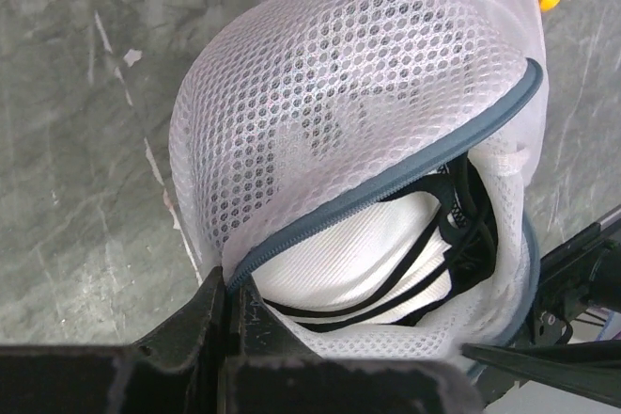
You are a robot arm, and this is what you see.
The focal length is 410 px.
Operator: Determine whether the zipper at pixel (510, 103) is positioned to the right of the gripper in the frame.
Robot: yes
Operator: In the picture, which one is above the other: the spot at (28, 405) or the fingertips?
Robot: the fingertips
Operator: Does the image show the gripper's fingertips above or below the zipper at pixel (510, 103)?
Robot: below
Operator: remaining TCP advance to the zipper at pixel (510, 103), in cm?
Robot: 2.0 centimetres
